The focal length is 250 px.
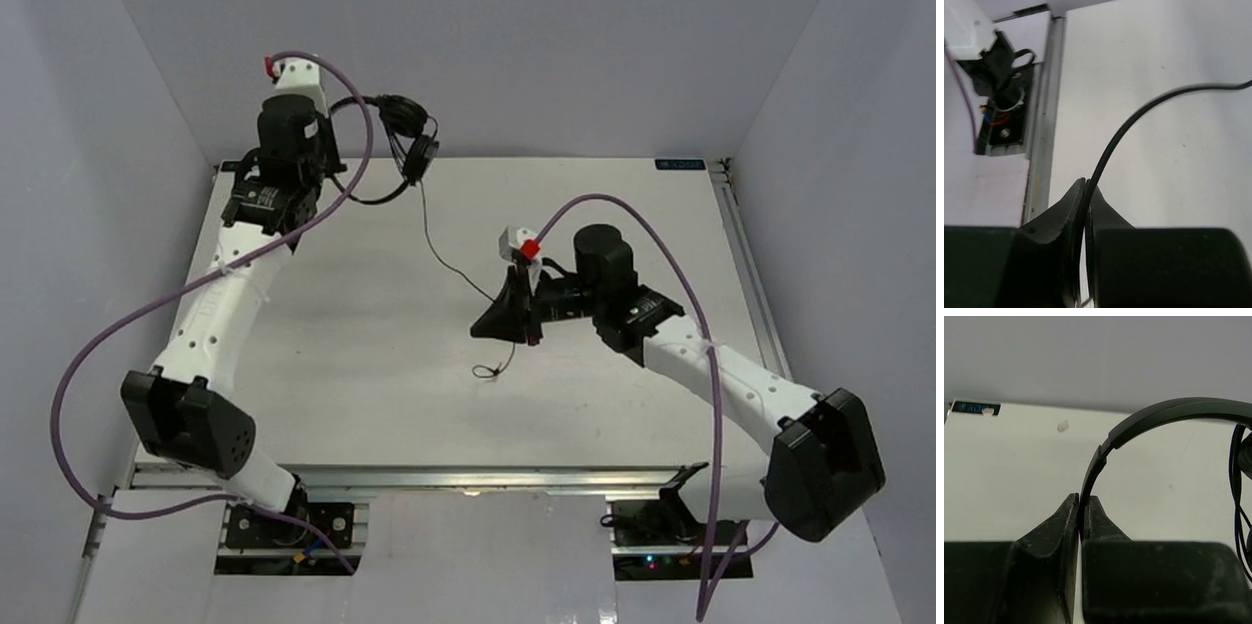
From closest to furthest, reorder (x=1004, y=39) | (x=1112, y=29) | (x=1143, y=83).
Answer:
(x=1004, y=39), (x=1143, y=83), (x=1112, y=29)

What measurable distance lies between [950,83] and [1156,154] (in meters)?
0.491

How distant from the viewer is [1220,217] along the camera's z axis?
13.10 inches

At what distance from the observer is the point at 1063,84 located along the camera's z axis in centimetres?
49.8

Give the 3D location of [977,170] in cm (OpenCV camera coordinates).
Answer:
(-21.6, 2.9, 44.4)

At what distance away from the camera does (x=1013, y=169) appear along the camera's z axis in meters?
0.430

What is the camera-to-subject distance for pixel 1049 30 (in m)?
0.593

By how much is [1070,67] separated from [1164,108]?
21.5 cm

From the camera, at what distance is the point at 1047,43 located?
1.882ft

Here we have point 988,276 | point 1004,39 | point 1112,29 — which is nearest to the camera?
point 988,276

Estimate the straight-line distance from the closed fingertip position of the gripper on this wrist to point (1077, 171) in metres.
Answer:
0.258

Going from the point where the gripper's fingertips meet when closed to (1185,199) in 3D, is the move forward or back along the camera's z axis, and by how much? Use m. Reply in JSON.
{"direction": "forward", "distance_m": 0.204}

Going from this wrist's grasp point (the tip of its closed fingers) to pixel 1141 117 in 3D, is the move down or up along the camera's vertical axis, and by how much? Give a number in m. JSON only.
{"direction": "up", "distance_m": 0.081}

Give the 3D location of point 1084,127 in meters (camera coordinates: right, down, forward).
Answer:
(-0.024, -0.047, 0.441)

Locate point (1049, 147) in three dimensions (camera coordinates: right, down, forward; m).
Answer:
(-0.084, -0.012, 0.437)

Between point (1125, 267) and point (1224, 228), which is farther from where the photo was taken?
point (1224, 228)

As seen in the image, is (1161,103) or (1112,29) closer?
(1161,103)

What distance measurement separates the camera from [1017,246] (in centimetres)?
3.3

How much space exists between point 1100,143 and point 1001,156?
180 millimetres

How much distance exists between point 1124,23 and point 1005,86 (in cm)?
29.1

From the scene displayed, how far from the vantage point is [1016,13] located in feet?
2.107

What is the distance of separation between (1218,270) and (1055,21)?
0.675 metres

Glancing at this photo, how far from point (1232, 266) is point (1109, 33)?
22.71 inches

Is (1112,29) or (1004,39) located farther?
(1112,29)

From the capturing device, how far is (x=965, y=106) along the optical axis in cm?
52.4

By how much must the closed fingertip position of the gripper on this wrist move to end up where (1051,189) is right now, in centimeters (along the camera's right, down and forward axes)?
(-6.6, 3.7, 25.1)

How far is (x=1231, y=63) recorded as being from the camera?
443 millimetres
